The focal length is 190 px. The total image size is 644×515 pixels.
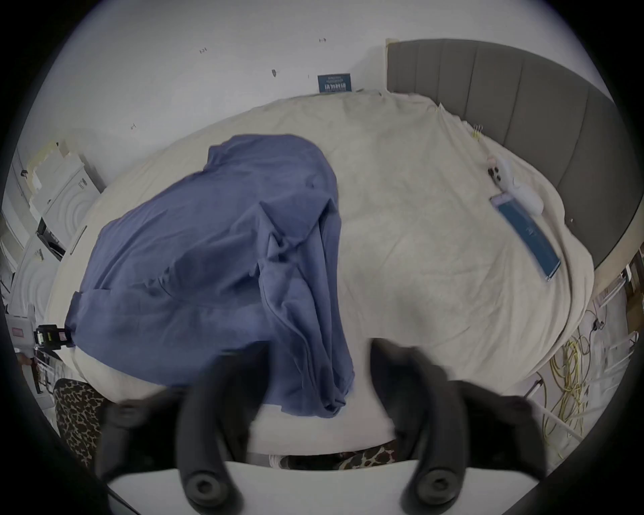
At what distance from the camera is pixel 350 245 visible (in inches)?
7.55

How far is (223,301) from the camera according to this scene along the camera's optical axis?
20.3 centimetres

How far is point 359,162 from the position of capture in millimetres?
267

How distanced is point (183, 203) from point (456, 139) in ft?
1.96

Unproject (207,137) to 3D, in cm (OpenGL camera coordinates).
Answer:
(-42.3, 44.2, -52.3)

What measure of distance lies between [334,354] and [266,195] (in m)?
0.25

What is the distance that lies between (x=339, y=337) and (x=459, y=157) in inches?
14.17

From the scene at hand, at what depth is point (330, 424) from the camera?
0.11m

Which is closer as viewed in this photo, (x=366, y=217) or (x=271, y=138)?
(x=366, y=217)

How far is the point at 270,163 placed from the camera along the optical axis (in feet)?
1.12

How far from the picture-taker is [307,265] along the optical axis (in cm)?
20.9

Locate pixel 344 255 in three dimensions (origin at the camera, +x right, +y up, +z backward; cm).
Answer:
(2.2, 0.2, -18.7)

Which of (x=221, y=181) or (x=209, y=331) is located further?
(x=221, y=181)

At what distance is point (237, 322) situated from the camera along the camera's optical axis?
0.620 ft

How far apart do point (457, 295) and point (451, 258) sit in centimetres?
4.2

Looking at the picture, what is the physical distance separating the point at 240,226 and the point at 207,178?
169 millimetres

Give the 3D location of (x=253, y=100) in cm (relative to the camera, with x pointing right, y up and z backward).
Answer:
(-37.8, 86.3, -76.4)

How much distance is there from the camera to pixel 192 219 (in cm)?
29.0

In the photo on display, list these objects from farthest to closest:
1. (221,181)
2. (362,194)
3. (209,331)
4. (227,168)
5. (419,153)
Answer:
(221,181), (227,168), (419,153), (362,194), (209,331)

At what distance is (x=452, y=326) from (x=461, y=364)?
0.119 ft

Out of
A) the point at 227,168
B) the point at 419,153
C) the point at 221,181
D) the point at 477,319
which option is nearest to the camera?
the point at 477,319

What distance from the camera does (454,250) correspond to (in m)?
0.17

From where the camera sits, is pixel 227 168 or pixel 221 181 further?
pixel 221 181
